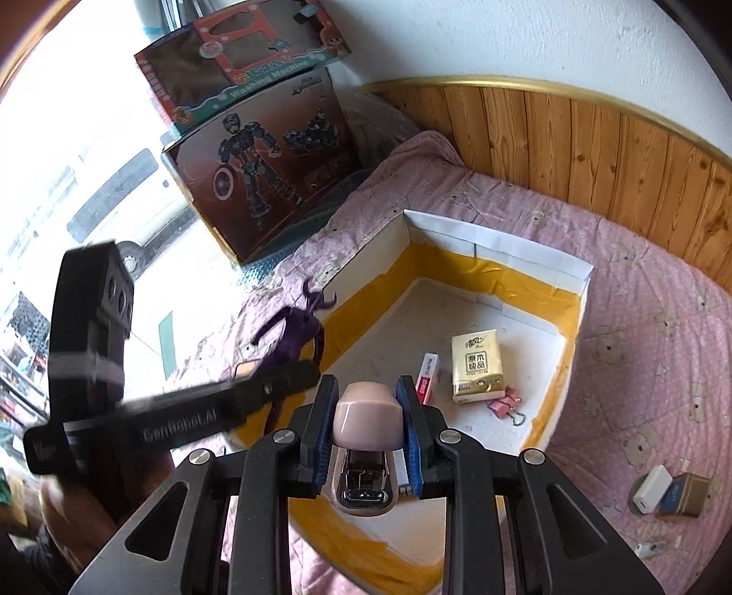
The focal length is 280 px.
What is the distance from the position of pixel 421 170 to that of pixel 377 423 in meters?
0.596

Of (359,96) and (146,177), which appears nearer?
(359,96)

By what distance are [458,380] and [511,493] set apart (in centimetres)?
21.5

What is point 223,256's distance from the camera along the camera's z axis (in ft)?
2.227

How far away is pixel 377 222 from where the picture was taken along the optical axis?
20.69 inches

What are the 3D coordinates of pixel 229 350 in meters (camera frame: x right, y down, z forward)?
(-0.229, 0.068, 0.435)

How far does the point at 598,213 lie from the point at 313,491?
23.35 inches

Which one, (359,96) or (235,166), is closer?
(235,166)

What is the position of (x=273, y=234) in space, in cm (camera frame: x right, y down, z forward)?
(-21.9, -18.2, 63.2)

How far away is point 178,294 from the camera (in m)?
0.652

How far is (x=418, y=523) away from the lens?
210 millimetres

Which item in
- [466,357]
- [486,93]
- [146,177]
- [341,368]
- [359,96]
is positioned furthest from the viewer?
[146,177]

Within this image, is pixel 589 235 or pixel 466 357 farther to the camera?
pixel 589 235

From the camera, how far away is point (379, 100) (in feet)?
1.813

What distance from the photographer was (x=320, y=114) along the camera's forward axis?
1.863 ft

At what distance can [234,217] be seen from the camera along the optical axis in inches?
21.25

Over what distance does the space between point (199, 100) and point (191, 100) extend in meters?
0.016

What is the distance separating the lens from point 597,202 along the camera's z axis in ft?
1.179

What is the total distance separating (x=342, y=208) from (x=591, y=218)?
493 millimetres

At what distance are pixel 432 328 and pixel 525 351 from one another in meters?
0.120

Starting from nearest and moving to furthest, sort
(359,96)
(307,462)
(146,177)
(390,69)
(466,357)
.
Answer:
(307,462)
(466,357)
(390,69)
(359,96)
(146,177)

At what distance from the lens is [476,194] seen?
498mm

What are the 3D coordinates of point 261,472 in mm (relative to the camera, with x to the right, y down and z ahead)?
(-28, 43, 62)
